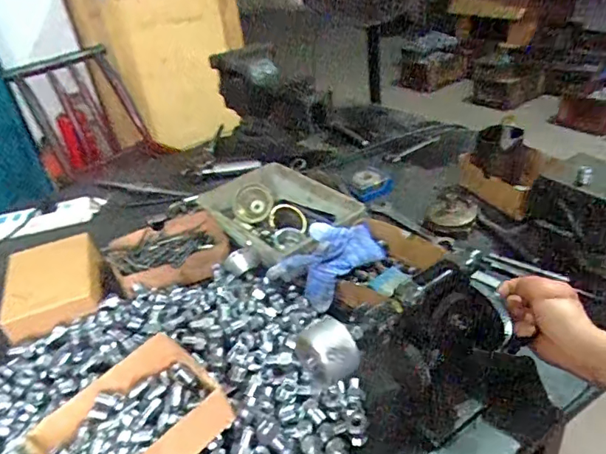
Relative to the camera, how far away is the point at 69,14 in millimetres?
2110

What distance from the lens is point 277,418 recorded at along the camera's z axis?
1.661 feet

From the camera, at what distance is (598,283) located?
0.636 metres

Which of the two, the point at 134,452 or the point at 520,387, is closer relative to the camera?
the point at 134,452

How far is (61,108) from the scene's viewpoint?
189.9 centimetres

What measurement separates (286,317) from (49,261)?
1.239ft

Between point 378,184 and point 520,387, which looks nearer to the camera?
point 520,387

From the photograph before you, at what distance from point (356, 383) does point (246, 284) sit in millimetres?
244

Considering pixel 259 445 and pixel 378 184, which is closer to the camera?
pixel 259 445

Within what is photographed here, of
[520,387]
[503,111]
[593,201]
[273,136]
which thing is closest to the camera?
[520,387]

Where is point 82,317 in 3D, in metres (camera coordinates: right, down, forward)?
(-0.300, 0.123, 0.664)

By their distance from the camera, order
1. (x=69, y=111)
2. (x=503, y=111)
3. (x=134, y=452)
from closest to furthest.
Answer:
(x=134, y=452)
(x=503, y=111)
(x=69, y=111)

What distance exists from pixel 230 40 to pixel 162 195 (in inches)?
57.88

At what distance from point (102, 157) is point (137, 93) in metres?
0.489

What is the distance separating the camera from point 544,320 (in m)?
0.505

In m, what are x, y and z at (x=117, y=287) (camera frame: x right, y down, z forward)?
(-0.271, 0.089, 0.717)

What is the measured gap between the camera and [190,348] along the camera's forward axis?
0.592m

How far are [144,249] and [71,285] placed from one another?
12.8cm

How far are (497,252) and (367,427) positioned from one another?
0.363 meters

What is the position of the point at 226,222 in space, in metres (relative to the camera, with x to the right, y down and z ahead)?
(-0.128, -0.007, 0.815)

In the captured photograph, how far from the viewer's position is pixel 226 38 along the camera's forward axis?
7.145ft

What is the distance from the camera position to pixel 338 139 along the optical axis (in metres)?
1.144

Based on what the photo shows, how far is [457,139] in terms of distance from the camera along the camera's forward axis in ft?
3.373
